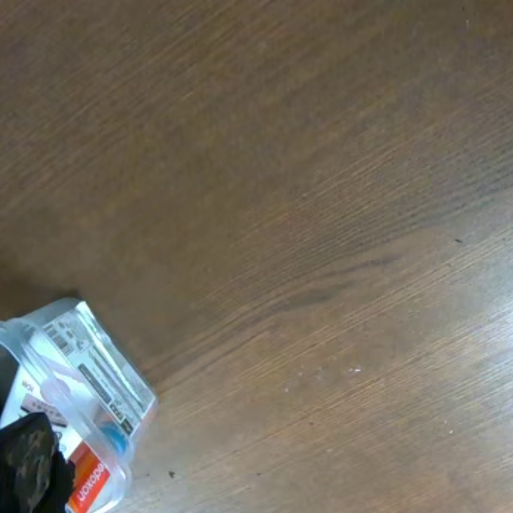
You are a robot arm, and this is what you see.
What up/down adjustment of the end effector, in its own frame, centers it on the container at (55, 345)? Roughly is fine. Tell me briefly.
The gripper should go 97 mm down.

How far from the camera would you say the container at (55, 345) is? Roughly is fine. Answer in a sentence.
The distance between the camera and the container at (55, 345) comes out to 296 mm.

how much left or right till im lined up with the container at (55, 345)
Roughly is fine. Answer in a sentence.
The TCP must translate sideways to align with the container at (55, 345), by 143 mm to the left.

